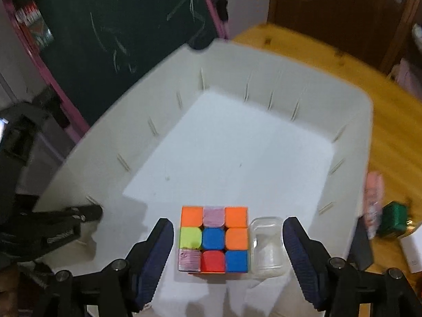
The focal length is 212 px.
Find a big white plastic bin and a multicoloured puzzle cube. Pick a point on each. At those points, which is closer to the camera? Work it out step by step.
Big white plastic bin: at (117, 144), depth ≈ 20.7 cm
Multicoloured puzzle cube: at (214, 239), depth ≈ 15.7 cm
Comparison: 15.7 < 20.7
Closer to the camera: multicoloured puzzle cube
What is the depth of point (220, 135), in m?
0.277
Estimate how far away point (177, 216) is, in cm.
22.2
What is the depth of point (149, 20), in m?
0.394
